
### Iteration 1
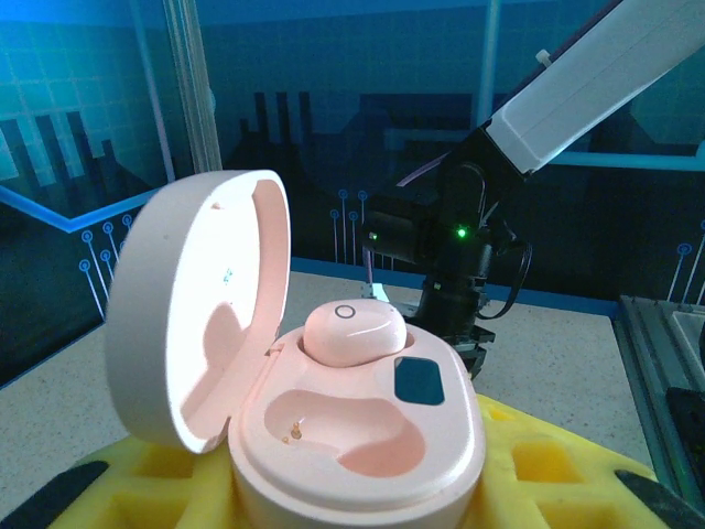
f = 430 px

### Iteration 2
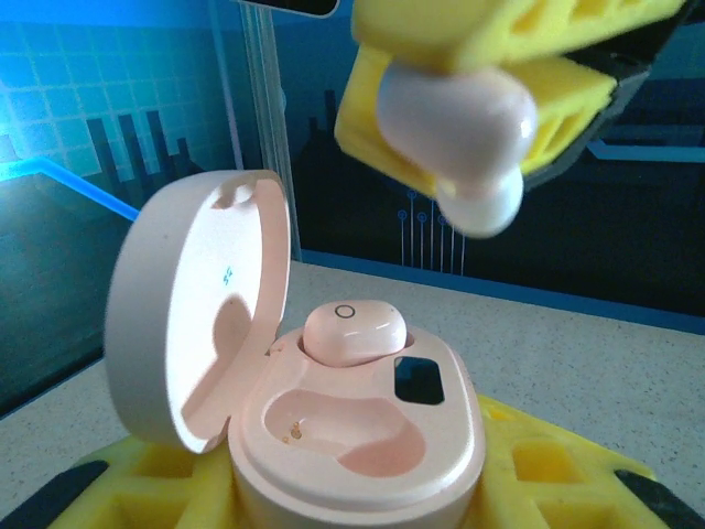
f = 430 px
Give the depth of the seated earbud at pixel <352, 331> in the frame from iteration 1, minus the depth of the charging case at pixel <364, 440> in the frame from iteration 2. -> 3 cm
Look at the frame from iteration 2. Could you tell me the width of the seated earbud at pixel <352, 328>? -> 2 cm
